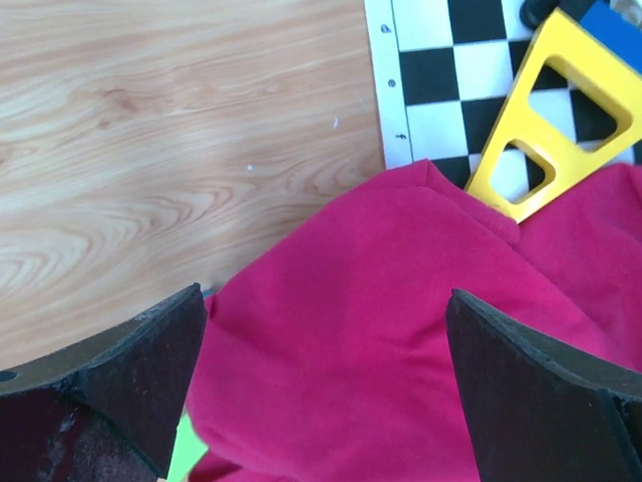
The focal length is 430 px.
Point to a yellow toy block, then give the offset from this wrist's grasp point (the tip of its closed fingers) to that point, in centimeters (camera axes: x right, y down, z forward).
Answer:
[558, 110], offset (15.6, -10.5, 13.5)

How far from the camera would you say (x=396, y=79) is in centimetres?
28.8

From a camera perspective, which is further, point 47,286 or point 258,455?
point 47,286

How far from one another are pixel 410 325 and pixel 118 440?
19.5cm

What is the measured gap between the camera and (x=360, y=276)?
236 mm

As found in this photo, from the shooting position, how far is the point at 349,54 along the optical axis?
290 mm

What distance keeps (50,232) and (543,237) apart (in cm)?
31.9

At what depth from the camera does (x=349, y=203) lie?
226mm

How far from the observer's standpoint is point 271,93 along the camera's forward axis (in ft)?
0.953

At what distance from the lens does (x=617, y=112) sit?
26.6cm

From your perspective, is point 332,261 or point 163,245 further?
point 163,245

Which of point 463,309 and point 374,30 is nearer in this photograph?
point 463,309

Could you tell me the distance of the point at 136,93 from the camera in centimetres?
29.2

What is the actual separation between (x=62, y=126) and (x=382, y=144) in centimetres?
21.5

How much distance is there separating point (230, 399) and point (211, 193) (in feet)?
0.463

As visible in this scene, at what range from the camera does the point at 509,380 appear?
97mm

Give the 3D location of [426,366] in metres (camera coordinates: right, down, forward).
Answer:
(0.063, 0.074, 0.256)

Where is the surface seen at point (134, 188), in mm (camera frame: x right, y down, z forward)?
(-124, -35, 291)
